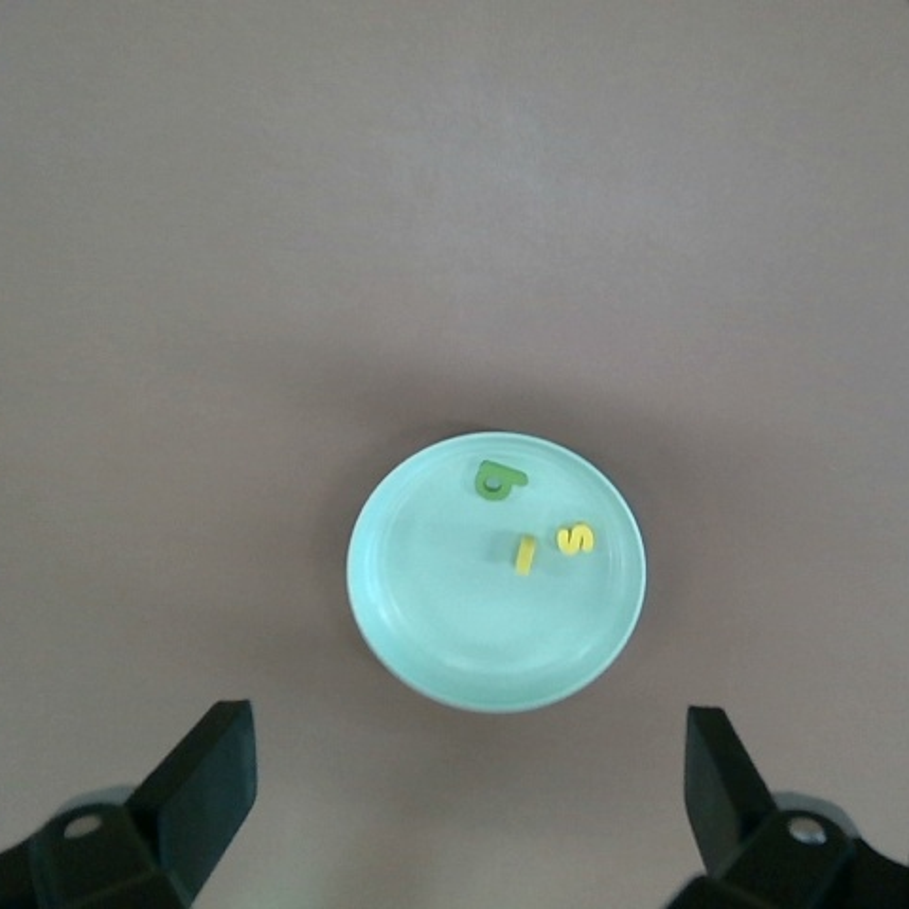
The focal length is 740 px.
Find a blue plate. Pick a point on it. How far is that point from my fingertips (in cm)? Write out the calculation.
Where the fingertips would meet: at (477, 724), depth ~ 16.4 cm
Blue plate: at (485, 635), depth ~ 51.4 cm
Forward = object depth - fingertip depth = 51.4 - 16.4 = 35.0 cm
Right of the fingertips ~ -1.7 cm
Down from the fingertips ~ 6.5 cm
Total distance = sqrt(forward**2 + right**2 + down**2) = sqrt(35.0**2 + (-1.7)**2 + 6.5**2) = 35.6 cm
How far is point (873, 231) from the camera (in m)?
0.455
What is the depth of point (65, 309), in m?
0.463
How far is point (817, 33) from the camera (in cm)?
42.8
